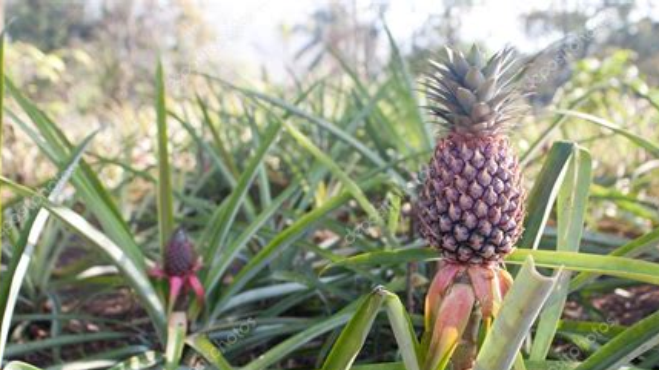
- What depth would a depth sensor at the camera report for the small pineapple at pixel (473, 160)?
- 117.6 centimetres
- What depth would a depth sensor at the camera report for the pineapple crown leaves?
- 117.1 centimetres
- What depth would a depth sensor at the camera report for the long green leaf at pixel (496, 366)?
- 112.5 centimetres
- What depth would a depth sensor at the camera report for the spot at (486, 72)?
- 116.9 centimetres
